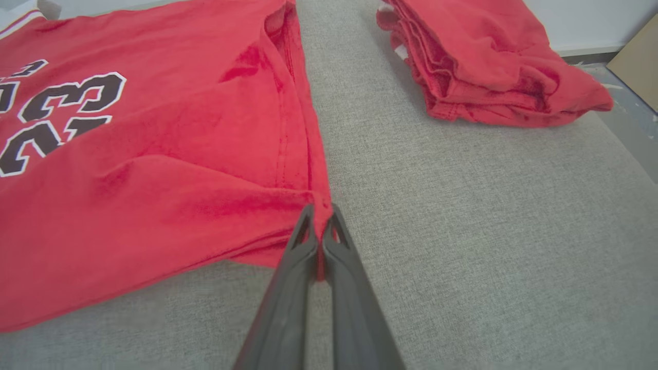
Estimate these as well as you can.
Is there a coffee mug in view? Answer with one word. No
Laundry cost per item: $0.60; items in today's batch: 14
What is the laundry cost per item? The laundry cost is $0.60 per item.
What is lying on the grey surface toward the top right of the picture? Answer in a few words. A folded pile of red fabric
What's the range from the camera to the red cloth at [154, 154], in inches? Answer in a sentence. The red cloth at [154, 154] sits about 6.0 inches away.
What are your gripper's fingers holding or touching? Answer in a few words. The edge of a red jersey
